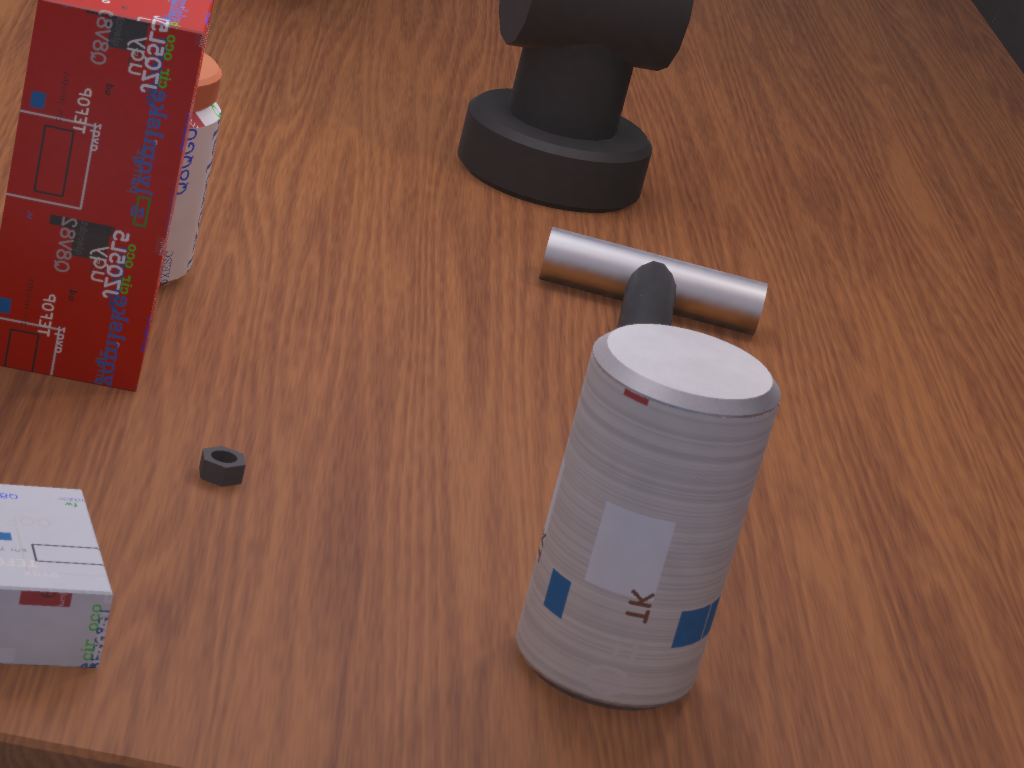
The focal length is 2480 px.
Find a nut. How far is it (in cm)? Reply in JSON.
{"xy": [222, 466], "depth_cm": 94.4}
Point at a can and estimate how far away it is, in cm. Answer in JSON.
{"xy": [646, 515], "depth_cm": 82.9}
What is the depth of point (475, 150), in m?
1.347
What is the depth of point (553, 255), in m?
1.218
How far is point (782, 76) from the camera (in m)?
1.708
